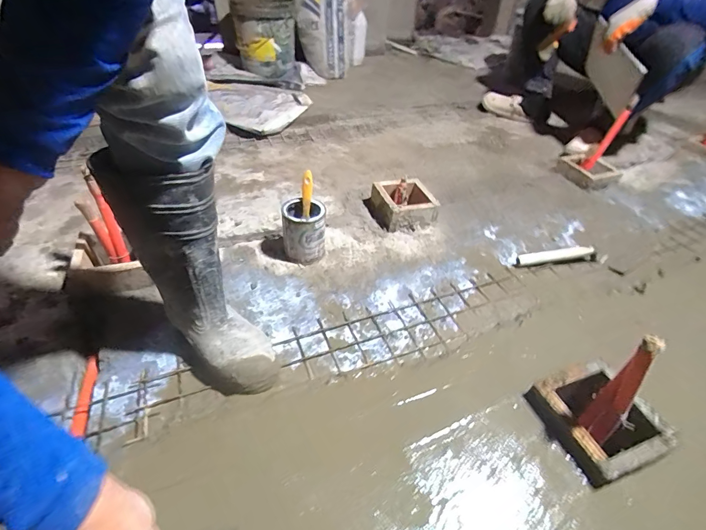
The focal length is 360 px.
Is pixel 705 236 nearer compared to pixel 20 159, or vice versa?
pixel 20 159

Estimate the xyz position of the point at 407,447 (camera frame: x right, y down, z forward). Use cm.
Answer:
(8.3, 27.9, 54.4)

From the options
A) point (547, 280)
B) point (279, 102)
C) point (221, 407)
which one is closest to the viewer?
point (221, 407)

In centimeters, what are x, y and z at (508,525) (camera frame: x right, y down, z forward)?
(21.1, 35.3, 48.5)

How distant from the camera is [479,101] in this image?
1.803 meters

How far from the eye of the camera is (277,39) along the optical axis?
66.93 inches

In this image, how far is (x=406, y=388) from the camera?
0.619 m

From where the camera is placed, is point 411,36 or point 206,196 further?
point 411,36

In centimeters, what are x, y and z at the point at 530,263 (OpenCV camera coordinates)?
(45.4, -0.4, 91.1)

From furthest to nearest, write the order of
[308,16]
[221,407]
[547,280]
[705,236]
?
[308,16]
[705,236]
[547,280]
[221,407]

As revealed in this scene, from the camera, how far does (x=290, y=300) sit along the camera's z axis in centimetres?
80.2

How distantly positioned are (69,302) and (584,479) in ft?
3.368

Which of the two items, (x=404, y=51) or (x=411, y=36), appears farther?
(x=411, y=36)

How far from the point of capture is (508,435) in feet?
1.849

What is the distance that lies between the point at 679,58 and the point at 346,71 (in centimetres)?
137.8

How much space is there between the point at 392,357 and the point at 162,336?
0.463m

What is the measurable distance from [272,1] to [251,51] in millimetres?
242

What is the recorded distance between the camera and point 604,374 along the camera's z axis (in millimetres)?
614

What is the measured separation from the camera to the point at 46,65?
293 millimetres

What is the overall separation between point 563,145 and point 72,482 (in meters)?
1.692

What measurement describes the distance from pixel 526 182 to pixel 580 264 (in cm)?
42.3

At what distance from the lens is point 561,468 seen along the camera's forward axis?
532 mm

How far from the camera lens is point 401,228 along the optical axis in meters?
1.023
